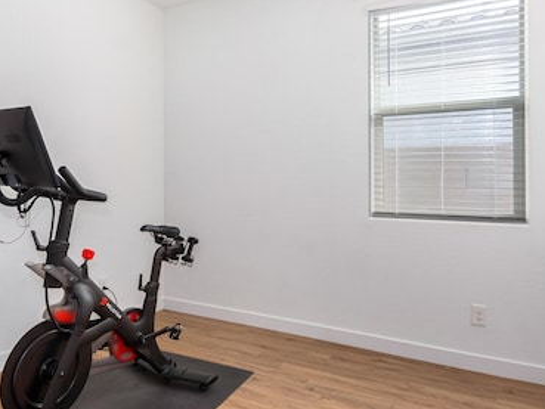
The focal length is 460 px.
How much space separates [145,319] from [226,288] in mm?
1284

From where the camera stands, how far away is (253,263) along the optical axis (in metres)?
3.63

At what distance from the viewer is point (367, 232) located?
3241 mm

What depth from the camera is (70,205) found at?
1870mm

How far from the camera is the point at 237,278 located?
3689mm

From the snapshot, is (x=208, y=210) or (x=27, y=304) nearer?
(x=27, y=304)

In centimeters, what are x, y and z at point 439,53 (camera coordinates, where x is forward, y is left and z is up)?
(306, -105, 97)

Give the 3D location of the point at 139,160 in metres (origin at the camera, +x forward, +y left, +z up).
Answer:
(3.65, 1.10, 0.36)

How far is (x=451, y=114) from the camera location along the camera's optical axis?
3054 mm

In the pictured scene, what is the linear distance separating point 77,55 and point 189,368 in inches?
87.5

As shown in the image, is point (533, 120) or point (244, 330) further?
point (244, 330)

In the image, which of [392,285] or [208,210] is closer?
[392,285]

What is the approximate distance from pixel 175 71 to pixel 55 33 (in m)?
1.17

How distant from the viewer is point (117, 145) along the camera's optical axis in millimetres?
3404

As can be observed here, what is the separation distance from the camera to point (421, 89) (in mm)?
3118

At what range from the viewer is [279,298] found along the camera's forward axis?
11.6 feet

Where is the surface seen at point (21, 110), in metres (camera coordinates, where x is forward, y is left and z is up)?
(1.56, 0.92, 0.35)

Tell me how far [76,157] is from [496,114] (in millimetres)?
2707

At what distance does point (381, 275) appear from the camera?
3.22 meters

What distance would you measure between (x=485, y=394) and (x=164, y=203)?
2640 millimetres

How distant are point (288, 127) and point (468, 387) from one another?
6.47 feet
